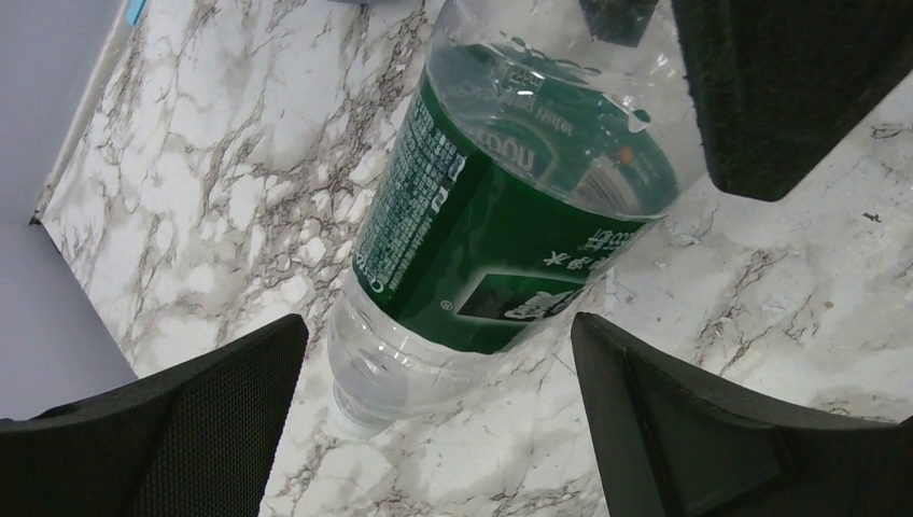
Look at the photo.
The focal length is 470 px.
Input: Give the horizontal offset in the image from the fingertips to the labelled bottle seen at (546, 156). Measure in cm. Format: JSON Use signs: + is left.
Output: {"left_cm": -2.3}
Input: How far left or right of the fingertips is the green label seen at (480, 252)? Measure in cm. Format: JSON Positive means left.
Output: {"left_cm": -1.1}
